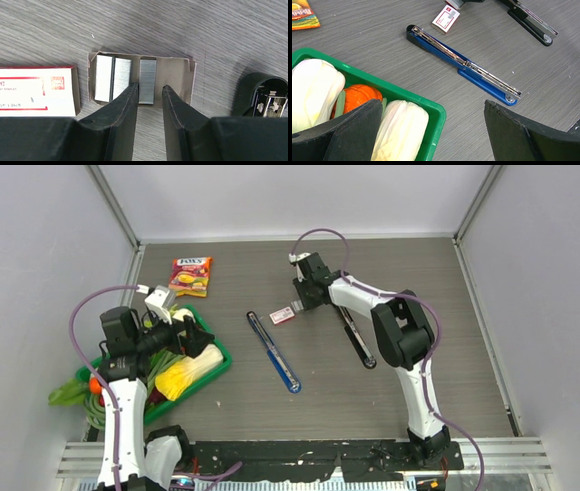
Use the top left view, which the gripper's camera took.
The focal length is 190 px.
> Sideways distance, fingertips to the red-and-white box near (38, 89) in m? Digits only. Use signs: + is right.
-0.083
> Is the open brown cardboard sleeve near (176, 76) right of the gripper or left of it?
right
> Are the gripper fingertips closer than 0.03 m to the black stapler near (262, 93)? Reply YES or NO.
NO
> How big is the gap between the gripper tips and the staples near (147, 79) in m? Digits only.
0.009
